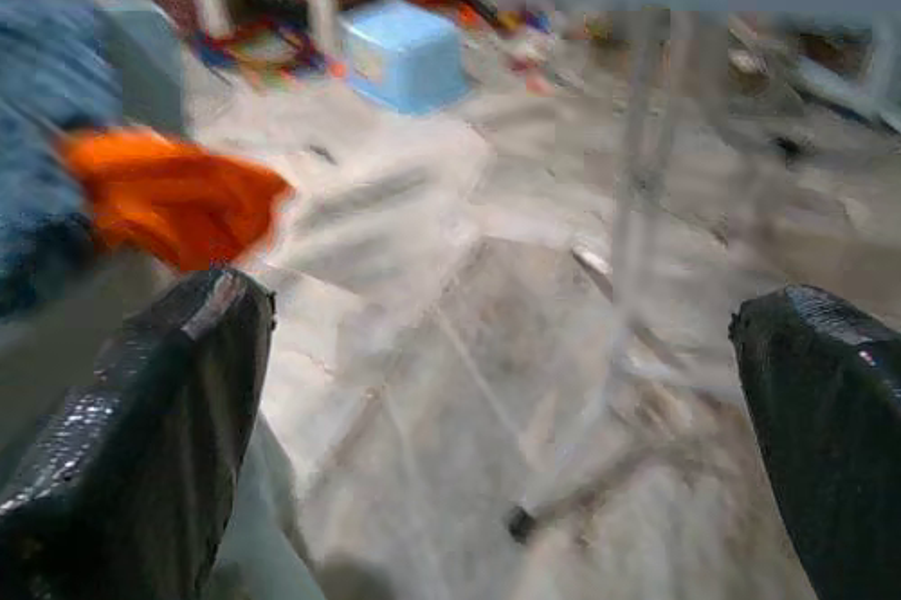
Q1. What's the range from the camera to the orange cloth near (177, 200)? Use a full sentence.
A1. From the lens, the orange cloth near (177, 200) is about 0.442 m away.

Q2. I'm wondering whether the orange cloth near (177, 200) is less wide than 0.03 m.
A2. no

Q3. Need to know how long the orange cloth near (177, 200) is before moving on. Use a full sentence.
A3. Based on the photo, the length of the orange cloth near (177, 200) is estimated at 0.119 m.

